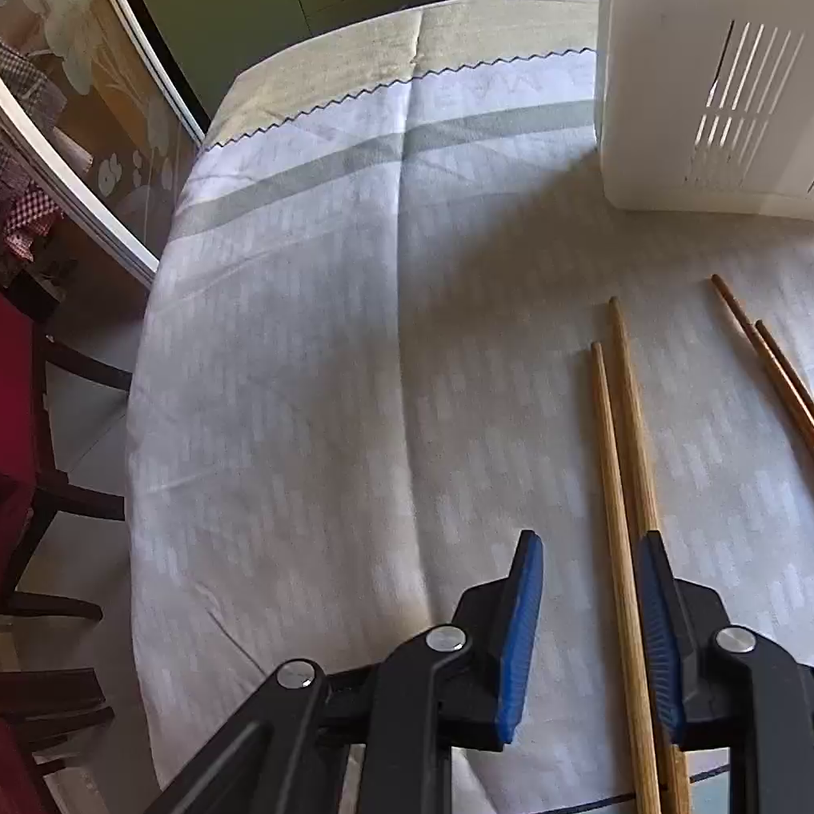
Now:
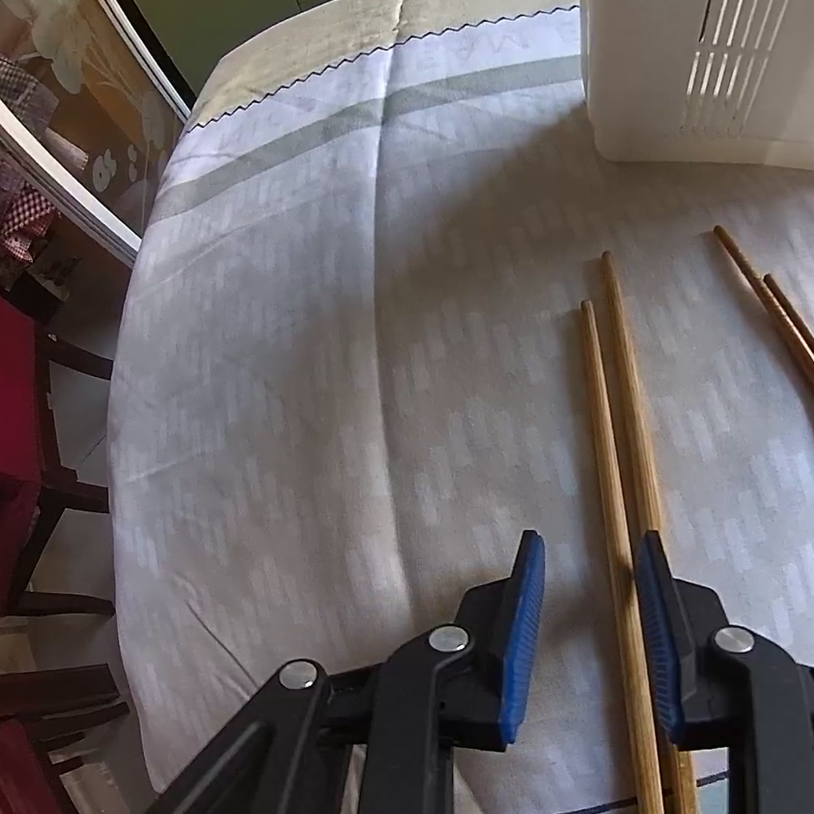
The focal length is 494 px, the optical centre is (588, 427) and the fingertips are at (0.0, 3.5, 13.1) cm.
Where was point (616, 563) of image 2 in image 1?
[619, 579]
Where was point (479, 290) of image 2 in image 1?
[496, 329]
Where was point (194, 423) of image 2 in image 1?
[218, 440]
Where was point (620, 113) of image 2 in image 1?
[631, 166]
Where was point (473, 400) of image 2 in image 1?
[491, 430]
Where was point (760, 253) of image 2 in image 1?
[753, 299]
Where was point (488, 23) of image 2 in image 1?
[503, 62]
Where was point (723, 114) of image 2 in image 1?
[724, 168]
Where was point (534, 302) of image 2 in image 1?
[547, 341]
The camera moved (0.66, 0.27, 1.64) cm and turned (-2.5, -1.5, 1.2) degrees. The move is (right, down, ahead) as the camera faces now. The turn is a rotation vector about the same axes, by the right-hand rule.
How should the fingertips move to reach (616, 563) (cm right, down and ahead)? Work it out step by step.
Match in image 1: (619, 579)
Lens distortion: small
With the camera's turn undone = (619, 579) rotated by (2.5, 1.5, -1.2) degrees = (634, 555)
Parallax in x = 634 - 616 = 18 px
Pixels from centre = 634 - 588 = 46 px
Depth = (focal length * move right - pixels from centre * move ahead) / parallax = (494 * 0.66 - 46 * 1.64) / 18 = (326.04 - 75.44) / 18 = 250.6 / 18 = 13.9 cm
Right of the camera = (x - centre x) * depth / focal length = (616 - 588) * 13.9 / 494 = 0.8 cm
Down from the camera = (y - centre y) * depth / focal length = (563 - 427) * 13.9 / 494 = 3.8 cm
From the fingertips = (right, down, depth) - fingertips = (0.8, 3.8, 13.9) - (0.0, 3.5, 13.1) = (0.8, 0.3, 0.8) cm
Would closing now pinch that exact spot? maybe
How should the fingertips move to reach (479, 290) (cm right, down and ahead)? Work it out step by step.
Match in image 1: (496, 329)
Lens distortion: too large to triangulate
Estimated depth ~ 15.1 cm
Right of the camera ~ -3.5 cm
Down from the camera ~ -4.4 cm
From the fingertips = (right, down, depth) - fingertips = (-3.5, -4.4, 15.1) - (0.0, 3.5, 13.1) = (-3.5, -7.9, 2.0) cm
Would closing now pinch that exact spot? no
